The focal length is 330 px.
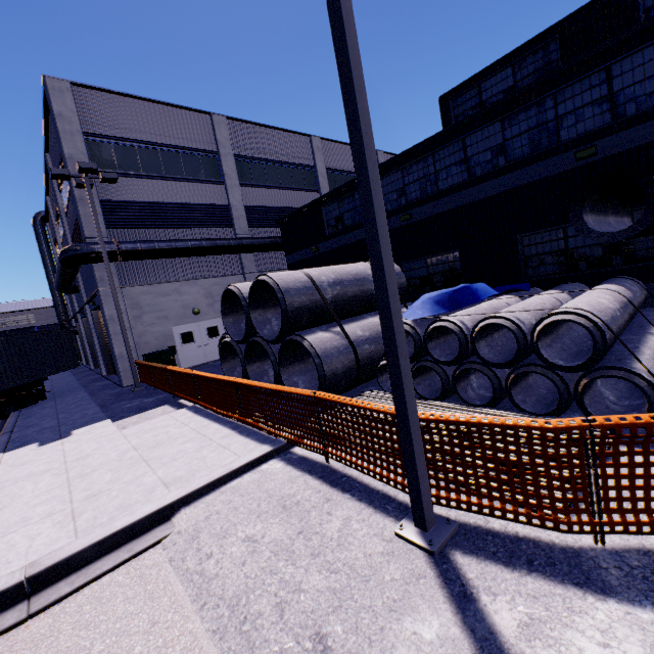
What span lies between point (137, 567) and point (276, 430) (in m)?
3.31

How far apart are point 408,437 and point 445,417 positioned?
534 millimetres

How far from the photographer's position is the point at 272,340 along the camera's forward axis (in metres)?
9.47

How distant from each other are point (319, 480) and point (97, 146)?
65.8ft

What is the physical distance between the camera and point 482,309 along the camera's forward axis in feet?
25.7

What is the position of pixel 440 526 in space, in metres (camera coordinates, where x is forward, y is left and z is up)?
(3.68, -1.28, -2.25)

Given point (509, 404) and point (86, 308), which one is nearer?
point (509, 404)

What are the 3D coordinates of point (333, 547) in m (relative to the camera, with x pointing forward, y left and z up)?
(3.76, -0.08, -2.53)

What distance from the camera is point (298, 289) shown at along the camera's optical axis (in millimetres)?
9125

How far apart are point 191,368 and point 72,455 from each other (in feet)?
36.5

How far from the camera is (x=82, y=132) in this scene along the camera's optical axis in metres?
16.0

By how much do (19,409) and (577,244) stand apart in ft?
76.4

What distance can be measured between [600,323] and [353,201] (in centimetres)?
1247

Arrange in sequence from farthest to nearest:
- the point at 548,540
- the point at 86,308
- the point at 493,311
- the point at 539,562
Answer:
1. the point at 86,308
2. the point at 493,311
3. the point at 548,540
4. the point at 539,562

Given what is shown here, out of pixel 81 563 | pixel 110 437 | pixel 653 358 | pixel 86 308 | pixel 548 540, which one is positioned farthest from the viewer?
pixel 86 308

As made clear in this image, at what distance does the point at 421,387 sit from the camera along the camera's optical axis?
7918 millimetres

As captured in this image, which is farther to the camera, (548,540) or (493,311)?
(493,311)

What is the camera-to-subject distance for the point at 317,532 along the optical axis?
4.03 m

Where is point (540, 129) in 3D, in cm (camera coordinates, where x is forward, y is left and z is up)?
(979, -638, 592)

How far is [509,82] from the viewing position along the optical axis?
41.4ft

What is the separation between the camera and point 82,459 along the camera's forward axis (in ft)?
24.7

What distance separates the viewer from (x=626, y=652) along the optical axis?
231cm

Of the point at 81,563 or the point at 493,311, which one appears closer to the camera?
the point at 81,563
